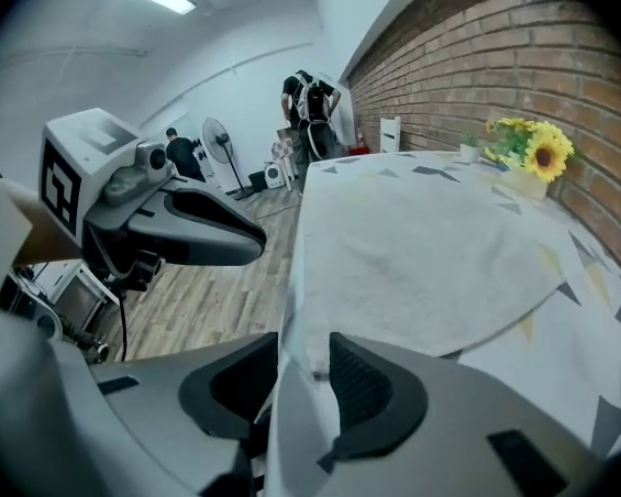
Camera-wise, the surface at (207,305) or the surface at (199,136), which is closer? The surface at (207,305)
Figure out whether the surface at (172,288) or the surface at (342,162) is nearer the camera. The surface at (342,162)
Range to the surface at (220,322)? 977 millimeters
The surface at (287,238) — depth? 1572 millimeters
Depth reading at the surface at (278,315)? 966 millimeters
